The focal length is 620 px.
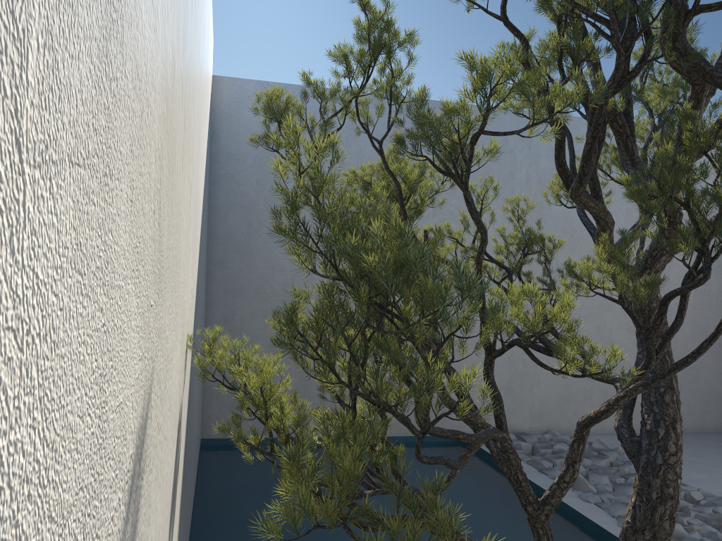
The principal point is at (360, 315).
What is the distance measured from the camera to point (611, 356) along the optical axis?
1372 millimetres

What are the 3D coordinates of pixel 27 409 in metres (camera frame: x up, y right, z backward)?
(-0.05, -0.19, -0.35)

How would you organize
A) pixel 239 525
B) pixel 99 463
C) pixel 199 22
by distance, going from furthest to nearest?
pixel 239 525 → pixel 199 22 → pixel 99 463

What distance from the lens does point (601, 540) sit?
3.29m

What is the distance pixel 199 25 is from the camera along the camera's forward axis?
2.30 m

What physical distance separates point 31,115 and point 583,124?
5633mm

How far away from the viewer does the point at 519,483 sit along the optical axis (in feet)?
6.98

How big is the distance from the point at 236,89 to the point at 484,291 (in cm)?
411

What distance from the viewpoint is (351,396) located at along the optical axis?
44.5 inches

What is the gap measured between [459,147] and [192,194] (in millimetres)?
1054

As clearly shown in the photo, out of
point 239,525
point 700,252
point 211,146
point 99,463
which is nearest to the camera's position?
point 99,463

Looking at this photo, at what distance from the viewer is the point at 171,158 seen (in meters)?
1.28

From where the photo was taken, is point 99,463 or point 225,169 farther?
point 225,169

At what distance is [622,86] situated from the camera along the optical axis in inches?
62.8

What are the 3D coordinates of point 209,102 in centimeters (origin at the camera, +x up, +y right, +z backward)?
(143, -101, -418)

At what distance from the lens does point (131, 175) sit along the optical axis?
728 millimetres

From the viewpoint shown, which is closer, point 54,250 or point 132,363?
point 54,250

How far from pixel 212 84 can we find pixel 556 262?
124 inches

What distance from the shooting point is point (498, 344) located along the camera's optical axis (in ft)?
17.4

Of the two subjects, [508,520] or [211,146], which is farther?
[211,146]

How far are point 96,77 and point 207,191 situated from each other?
403 cm

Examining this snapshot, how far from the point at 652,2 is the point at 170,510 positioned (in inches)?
66.2

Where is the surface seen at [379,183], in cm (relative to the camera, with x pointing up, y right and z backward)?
(49, 7, -232)
